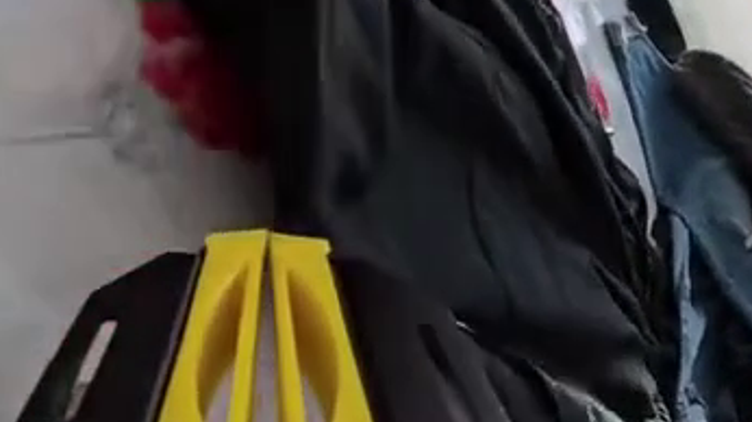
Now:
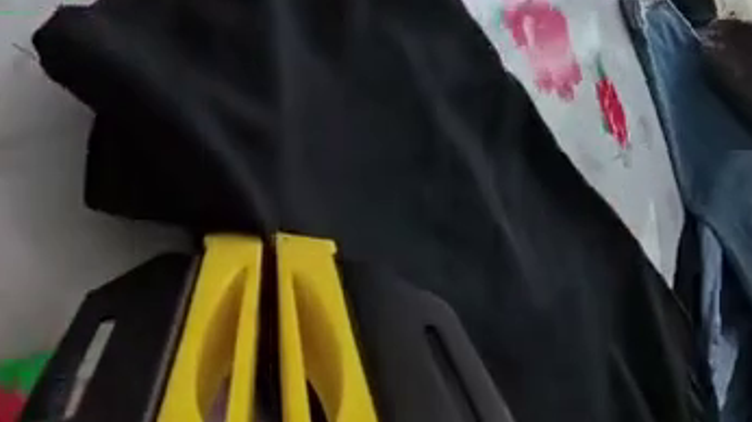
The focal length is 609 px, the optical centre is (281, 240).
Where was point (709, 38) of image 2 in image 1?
[679, 65]
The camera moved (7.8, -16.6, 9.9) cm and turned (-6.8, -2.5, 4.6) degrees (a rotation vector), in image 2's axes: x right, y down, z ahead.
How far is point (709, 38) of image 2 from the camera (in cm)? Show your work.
Same point in image 1: (679, 65)
Lens distortion: too large to triangulate
Depth ≈ 72.9 cm
